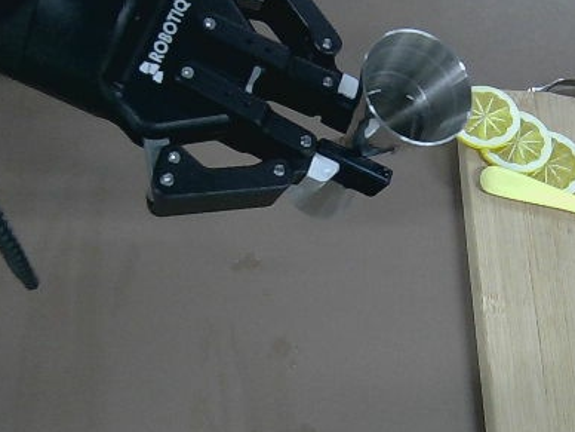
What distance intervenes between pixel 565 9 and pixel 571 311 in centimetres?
29.4

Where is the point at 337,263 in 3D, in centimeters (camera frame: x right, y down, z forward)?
(3.7, 3.6, 51.3)

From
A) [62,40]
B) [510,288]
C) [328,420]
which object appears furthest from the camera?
[510,288]

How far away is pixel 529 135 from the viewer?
540 millimetres

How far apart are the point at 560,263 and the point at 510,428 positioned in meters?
0.133

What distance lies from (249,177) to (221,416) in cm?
23.0

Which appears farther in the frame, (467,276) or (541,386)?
(467,276)

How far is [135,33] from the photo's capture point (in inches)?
11.24

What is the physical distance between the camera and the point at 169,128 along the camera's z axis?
11.25 inches

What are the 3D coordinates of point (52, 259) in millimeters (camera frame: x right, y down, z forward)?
(-167, 31, 497)

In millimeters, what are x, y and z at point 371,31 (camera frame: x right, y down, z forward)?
(72, -158, 600)

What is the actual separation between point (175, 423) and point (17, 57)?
0.269m

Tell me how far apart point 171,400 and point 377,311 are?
0.160 metres

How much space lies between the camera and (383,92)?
0.987 ft

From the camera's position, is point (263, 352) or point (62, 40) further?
point (263, 352)

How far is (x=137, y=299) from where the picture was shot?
19.28 inches

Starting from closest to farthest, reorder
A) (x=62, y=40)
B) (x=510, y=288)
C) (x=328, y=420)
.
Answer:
(x=62, y=40)
(x=328, y=420)
(x=510, y=288)

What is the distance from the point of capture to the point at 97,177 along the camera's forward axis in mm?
525

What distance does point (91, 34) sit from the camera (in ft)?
0.911

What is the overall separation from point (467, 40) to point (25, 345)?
0.434 metres

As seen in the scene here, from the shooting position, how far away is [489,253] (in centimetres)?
50.7

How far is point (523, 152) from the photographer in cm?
53.3

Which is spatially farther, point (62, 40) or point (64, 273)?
point (64, 273)
